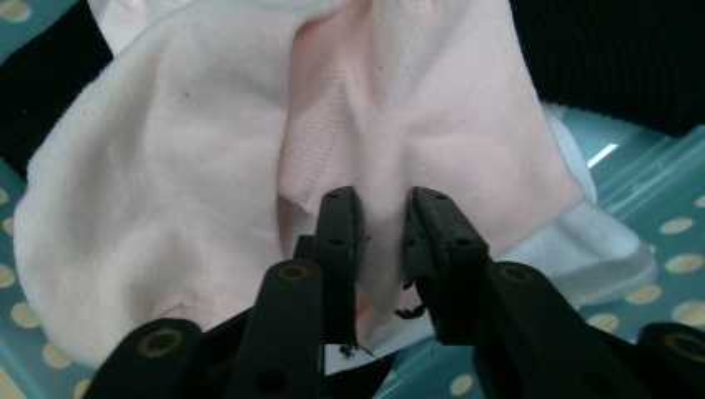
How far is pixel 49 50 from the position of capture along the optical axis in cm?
13.3

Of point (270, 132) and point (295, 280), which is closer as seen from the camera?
point (295, 280)

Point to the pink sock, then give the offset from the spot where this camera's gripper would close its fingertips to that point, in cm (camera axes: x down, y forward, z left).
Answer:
(207, 167), offset (-1.7, -0.4, 5.4)

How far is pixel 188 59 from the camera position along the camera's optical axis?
9.9cm

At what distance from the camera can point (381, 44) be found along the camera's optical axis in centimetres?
9.0

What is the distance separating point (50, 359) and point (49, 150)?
0.198 ft

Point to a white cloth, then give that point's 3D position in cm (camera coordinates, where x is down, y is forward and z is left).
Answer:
(599,250), at (1.5, 10.6, -7.3)

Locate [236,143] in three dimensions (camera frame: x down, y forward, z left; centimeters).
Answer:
(-1.6, 10.6, 3.4)

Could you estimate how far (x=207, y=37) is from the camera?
0.320 ft

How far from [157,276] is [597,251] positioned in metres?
0.131

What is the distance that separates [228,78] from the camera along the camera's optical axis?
0.102 m

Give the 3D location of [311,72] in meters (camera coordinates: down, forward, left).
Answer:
(-0.033, 0.093, 0.011)

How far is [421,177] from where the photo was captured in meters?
0.098

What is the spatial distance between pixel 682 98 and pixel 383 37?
0.350 feet

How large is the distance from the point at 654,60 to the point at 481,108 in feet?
0.241

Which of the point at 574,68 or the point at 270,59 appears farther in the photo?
the point at 574,68

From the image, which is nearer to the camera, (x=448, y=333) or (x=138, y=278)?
(x=448, y=333)

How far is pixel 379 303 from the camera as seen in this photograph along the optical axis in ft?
0.318

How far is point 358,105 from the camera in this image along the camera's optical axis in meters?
0.094
